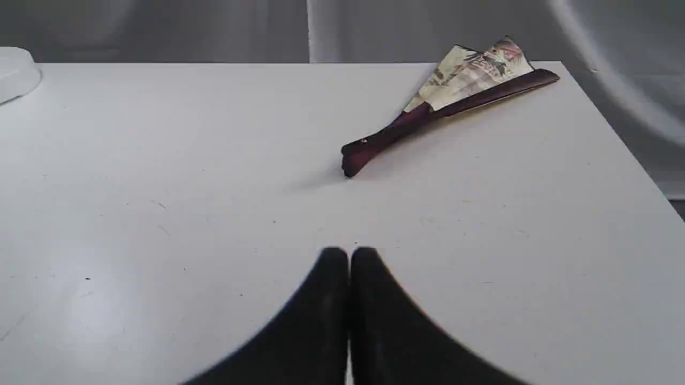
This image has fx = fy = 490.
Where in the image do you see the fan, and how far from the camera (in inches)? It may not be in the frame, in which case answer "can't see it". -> (x=455, y=102), 21.2 inches
